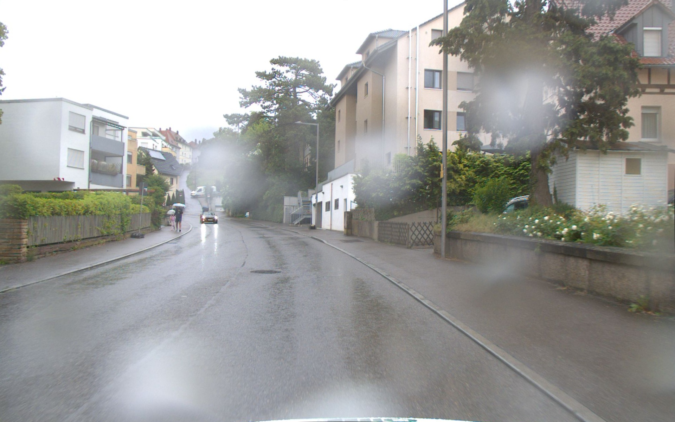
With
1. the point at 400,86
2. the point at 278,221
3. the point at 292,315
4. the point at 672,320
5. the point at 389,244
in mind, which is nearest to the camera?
the point at 672,320

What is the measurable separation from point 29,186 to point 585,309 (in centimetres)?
4824

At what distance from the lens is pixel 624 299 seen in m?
8.59

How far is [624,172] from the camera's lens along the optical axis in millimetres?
15058

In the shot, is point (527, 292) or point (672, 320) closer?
point (672, 320)

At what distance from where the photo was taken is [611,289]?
8.98 m

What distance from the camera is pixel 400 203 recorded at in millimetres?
26845

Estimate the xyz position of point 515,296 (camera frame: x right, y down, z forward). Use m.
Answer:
(2.94, 1.45, 9.67)

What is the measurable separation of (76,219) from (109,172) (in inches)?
1262

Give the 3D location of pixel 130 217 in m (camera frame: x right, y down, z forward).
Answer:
(-10.47, 0.47, 28.00)

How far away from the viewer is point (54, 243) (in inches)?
679

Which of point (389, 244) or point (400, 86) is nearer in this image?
point (389, 244)

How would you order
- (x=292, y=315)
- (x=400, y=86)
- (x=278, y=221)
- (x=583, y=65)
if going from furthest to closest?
(x=278, y=221), (x=400, y=86), (x=583, y=65), (x=292, y=315)

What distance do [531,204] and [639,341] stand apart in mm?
10238

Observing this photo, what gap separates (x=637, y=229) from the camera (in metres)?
9.14

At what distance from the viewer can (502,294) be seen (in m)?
9.91

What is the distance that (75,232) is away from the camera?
19269 mm

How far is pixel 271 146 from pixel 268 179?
3606 millimetres

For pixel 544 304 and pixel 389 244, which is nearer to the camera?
pixel 544 304

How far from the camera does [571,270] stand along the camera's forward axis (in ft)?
33.7

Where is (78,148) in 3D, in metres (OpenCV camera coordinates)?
(-21.27, -4.53, 45.69)

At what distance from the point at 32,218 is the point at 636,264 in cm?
1473

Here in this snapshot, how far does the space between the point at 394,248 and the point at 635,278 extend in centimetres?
1426
